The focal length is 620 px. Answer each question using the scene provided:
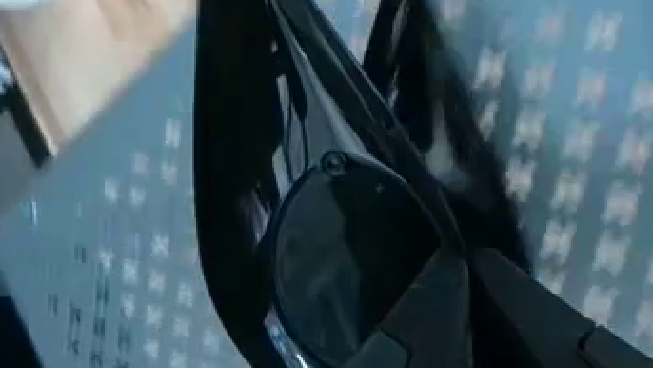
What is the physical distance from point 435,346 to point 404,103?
0.082 metres

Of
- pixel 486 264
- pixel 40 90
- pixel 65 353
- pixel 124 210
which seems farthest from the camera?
pixel 40 90

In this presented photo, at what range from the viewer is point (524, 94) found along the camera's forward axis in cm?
12.9

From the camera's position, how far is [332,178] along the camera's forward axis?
0.131 metres

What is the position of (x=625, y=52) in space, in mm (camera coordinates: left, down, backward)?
(-60, -26, -116)

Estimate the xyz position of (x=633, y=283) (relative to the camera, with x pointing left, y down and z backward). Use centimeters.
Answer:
(-6.3, 2.1, -12.0)

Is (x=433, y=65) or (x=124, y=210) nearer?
(x=433, y=65)

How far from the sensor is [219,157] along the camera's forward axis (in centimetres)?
14.5

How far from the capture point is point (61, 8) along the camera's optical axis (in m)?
0.443

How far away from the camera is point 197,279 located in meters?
0.184

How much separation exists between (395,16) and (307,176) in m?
0.043

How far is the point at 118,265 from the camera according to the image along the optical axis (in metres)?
0.201

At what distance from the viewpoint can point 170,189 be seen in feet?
0.612

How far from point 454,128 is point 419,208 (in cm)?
2.5

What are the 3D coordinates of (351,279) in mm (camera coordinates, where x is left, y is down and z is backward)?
(-6, 20, -131)

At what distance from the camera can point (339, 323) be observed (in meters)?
0.134

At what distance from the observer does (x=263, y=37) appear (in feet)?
0.441

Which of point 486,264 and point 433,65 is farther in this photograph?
point 433,65

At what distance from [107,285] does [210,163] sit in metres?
0.079

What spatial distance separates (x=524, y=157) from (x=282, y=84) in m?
0.054

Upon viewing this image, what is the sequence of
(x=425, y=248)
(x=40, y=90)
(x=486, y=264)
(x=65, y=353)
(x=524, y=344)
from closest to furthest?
(x=524, y=344)
(x=486, y=264)
(x=425, y=248)
(x=65, y=353)
(x=40, y=90)

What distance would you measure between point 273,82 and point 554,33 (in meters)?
0.061
